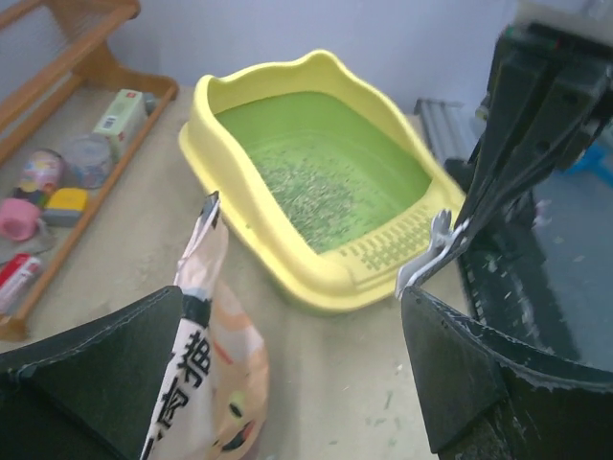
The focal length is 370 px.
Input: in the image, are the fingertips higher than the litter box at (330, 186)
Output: no
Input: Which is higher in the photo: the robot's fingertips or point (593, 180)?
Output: point (593, 180)
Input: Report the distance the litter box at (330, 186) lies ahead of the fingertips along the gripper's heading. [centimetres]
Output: 36.0
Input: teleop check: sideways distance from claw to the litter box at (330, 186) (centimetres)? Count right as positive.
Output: 4.1
